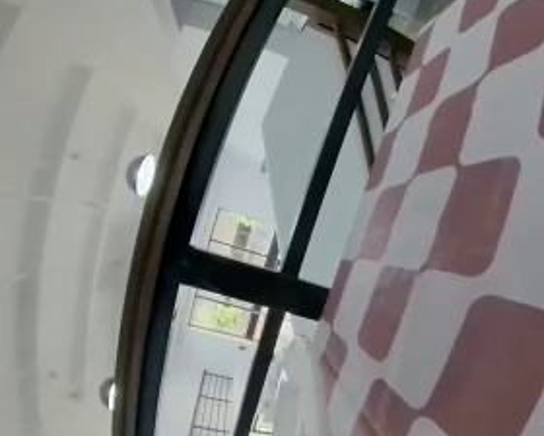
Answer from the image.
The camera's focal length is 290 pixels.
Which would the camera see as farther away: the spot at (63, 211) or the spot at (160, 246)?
the spot at (63, 211)
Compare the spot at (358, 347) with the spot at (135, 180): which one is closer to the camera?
the spot at (358, 347)
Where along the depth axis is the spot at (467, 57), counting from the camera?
25.1 cm
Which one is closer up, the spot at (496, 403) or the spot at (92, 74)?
the spot at (496, 403)
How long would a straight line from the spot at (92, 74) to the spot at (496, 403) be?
461.6 cm
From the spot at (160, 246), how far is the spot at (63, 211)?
425.2 cm
